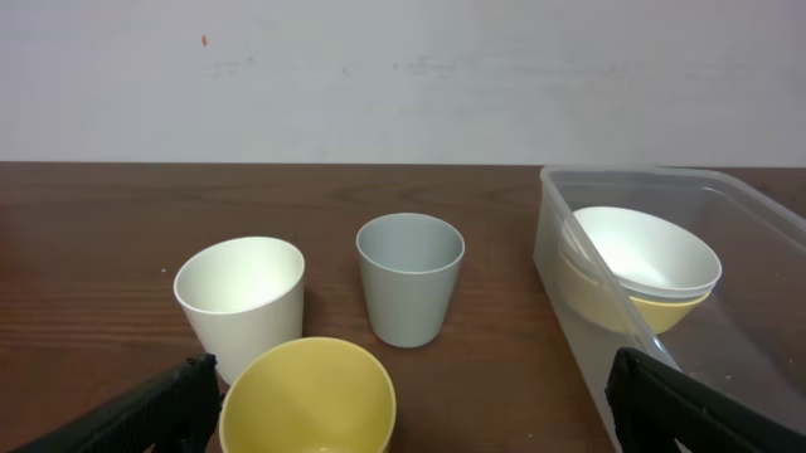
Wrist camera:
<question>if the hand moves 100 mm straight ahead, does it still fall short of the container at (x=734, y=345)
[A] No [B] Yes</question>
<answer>[B]</answer>
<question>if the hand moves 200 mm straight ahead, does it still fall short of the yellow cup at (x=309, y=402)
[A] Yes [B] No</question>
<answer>[B]</answer>
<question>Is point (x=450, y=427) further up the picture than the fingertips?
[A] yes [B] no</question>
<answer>[B]</answer>
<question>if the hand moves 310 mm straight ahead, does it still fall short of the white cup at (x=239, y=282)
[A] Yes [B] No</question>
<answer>[B]</answer>
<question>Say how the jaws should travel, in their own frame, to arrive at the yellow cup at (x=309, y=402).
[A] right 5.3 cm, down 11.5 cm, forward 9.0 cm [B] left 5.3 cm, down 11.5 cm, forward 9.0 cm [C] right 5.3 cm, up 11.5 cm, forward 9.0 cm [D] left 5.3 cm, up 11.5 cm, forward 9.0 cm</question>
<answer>[B]</answer>
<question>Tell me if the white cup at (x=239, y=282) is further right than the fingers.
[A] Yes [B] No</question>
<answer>[B]</answer>
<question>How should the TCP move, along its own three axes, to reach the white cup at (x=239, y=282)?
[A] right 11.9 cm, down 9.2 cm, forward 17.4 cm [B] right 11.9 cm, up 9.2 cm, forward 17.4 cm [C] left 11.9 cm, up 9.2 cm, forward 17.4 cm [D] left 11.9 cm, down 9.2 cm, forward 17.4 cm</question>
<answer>[D]</answer>
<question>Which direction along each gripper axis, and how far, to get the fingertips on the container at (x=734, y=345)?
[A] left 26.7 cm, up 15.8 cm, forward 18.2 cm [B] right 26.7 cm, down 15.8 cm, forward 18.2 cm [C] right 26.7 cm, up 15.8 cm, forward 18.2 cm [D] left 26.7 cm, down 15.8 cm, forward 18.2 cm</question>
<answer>[B]</answer>
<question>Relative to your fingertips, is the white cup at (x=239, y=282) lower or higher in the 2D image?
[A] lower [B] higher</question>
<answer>[B]</answer>
